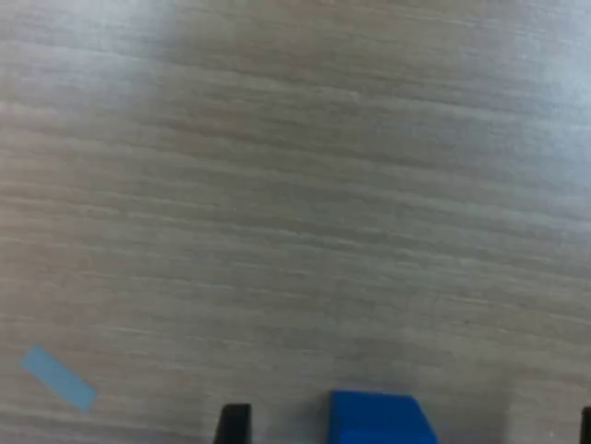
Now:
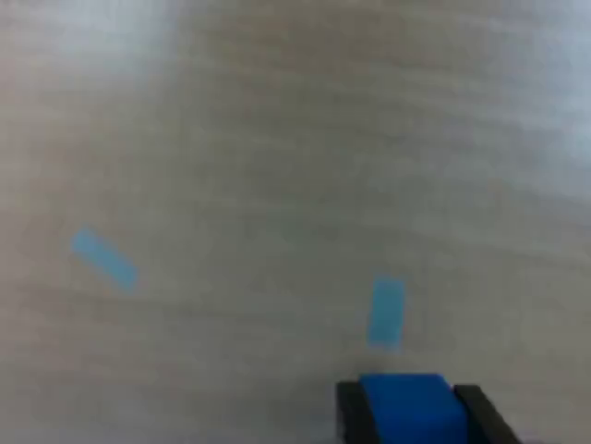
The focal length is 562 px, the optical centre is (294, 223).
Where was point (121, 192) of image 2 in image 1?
[78, 303]
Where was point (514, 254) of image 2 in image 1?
[510, 364]
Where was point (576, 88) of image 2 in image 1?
[570, 188]
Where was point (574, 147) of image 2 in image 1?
[570, 250]
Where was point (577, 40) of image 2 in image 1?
[570, 138]
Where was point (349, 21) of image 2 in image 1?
[326, 121]
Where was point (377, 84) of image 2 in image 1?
[356, 185]
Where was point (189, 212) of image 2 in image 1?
[154, 322]
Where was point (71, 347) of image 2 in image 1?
out of view
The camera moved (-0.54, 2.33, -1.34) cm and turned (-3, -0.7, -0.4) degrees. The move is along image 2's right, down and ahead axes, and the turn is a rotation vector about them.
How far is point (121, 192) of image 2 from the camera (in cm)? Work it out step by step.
Match in image 1: (78, 303)
Lens distortion: small
Without the rotation = (78, 303) rotated by (3, 0.7, 0.4) degrees = (87, 271)
Disparity in y = 271 - 192 = 79 px
Pixels from centre = 271 - 223 = 48 px
Depth = (focal length · move down - pixels from centre · move ahead) / disparity = (562 · 2.33 - 48 · (-1.34)) / 79 = (1309.46 - (-64.32)) / 79 = 1373.78 / 79 = 17.4 cm
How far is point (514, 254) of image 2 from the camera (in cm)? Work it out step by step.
Match in image 1: (510, 364)
Lens distortion: small
Without the rotation = (510, 364) rotated by (3, 0.7, 0.4) degrees = (514, 335)
Disparity in y = 335 - 254 = 81 px
Pixels from centre = 335 - 223 = 112 px
Depth = (focal length · move down - pixels from centre · move ahead) / disparity = (562 · 2.33 - 112 · (-1.34)) / 81 = (1309.46 - (-150.08)) / 81 = 1459.54 / 81 = 18.0 cm
